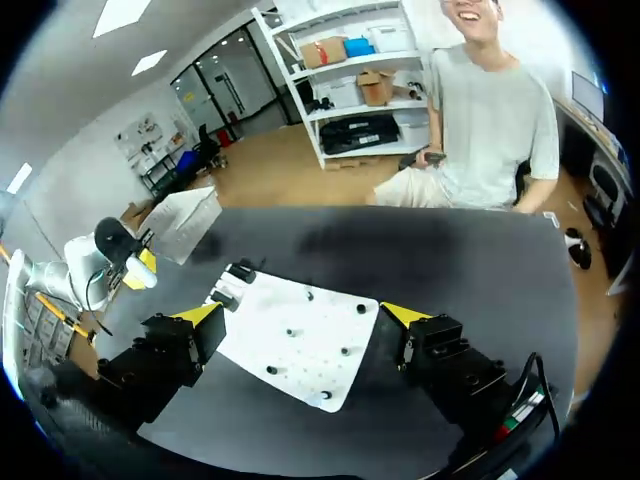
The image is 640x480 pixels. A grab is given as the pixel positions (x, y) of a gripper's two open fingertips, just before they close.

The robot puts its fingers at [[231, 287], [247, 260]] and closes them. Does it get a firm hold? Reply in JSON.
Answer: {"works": true}

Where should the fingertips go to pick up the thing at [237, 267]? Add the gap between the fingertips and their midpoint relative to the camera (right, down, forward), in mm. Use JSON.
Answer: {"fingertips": [[237, 285], [251, 265]], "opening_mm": 45, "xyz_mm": [-118, 77, 372]}

